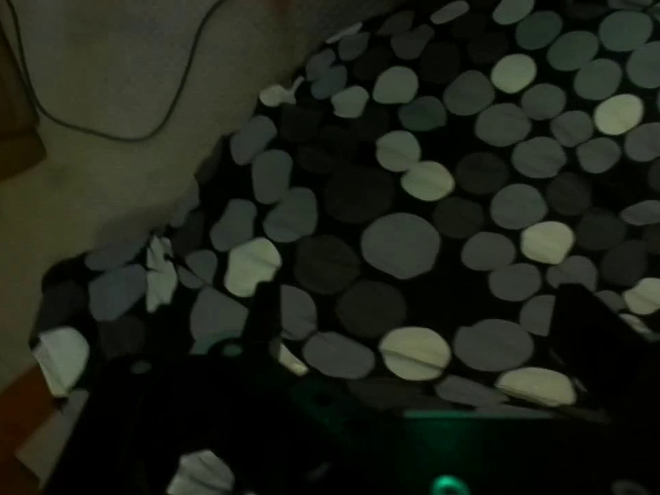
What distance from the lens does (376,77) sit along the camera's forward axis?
2.048ft

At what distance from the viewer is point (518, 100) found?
1.780 feet

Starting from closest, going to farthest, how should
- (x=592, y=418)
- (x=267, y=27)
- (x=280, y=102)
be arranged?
1. (x=592, y=418)
2. (x=280, y=102)
3. (x=267, y=27)

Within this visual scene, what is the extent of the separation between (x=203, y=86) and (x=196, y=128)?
111 millimetres

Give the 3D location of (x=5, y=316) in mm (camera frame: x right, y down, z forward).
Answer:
(-1076, 230, 1657)

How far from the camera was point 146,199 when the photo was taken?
144.4 cm

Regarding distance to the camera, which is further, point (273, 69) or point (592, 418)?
point (273, 69)

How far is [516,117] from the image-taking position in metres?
0.543

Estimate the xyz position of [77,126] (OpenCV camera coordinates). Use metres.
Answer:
(-0.712, -0.342, 1.412)

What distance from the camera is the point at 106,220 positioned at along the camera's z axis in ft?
4.873

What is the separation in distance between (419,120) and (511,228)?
0.527ft

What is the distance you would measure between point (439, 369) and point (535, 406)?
0.130 meters

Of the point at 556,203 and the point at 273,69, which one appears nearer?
the point at 556,203

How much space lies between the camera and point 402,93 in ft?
1.968

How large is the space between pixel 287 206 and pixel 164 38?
0.902 metres

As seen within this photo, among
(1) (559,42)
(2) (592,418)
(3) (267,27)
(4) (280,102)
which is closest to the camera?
(1) (559,42)

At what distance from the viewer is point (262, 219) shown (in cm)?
66.4

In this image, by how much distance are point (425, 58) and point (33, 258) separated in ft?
4.756

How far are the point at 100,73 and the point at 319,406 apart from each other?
1496 mm

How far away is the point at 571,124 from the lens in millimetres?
528

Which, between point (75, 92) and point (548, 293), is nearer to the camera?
point (548, 293)

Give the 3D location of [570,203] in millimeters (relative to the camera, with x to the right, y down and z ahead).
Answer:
(259, -47, 550)

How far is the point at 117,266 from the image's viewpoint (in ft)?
2.938
